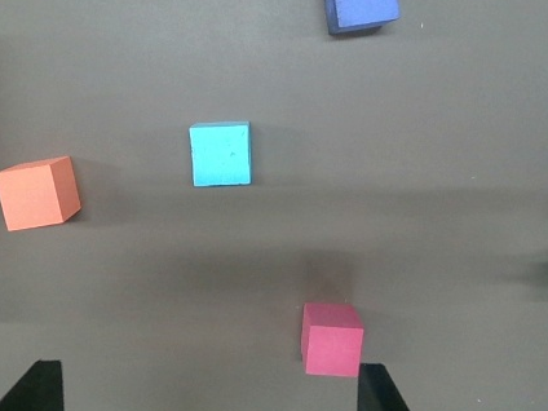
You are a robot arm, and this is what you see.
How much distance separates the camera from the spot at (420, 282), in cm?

60.6 cm, roughly.

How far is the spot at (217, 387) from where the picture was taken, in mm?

627 mm.

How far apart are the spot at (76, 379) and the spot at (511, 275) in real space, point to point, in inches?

About 21.3 in, straight-line.

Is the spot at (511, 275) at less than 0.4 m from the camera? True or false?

false

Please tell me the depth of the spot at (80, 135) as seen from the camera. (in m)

Around 0.543 m.

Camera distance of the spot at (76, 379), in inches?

24.2 in from the camera.

